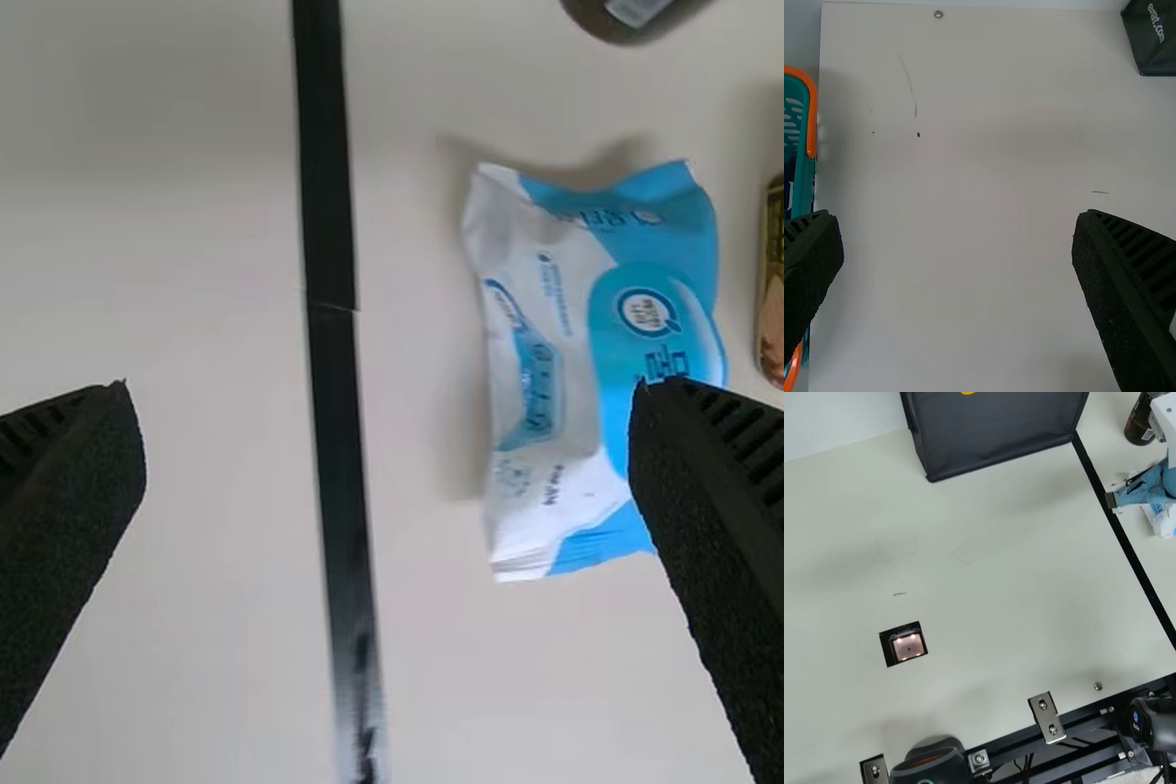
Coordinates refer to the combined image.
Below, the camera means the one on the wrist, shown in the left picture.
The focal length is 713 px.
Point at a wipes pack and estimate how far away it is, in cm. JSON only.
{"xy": [588, 367], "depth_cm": 22.4}
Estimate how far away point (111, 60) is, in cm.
25.2
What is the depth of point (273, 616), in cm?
25.9
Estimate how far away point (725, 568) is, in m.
0.080
